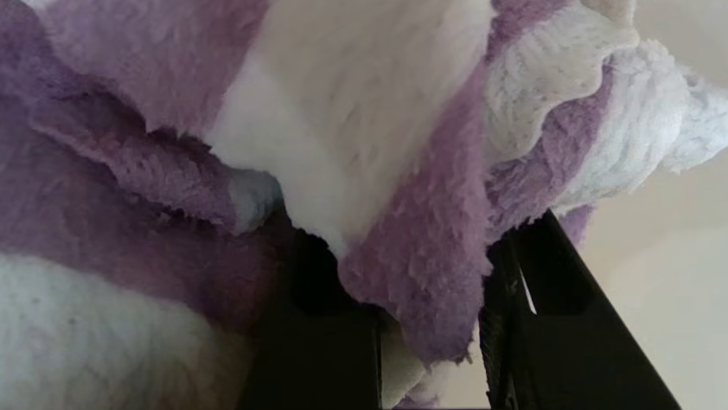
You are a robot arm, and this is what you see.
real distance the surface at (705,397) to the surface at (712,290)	4 centimeters
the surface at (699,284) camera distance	19 centimeters
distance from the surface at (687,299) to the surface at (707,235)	2 centimeters
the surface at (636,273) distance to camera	19 centimeters
